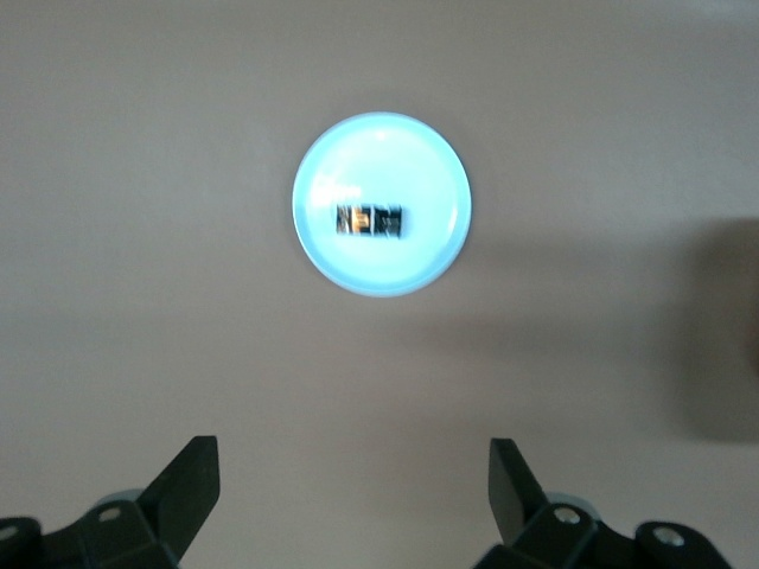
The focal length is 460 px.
The TCP, moving up or down in the tool frame to center on the blue plate at 377,162, needs to go 167 millimetres up.
Along the gripper's pointing direction, the blue plate at 377,162 lies ahead of the fingertips by 336 millimetres.
Compared with the fingertips, the blue plate at 377,162 sits off to the side by 4 millimetres to the right.
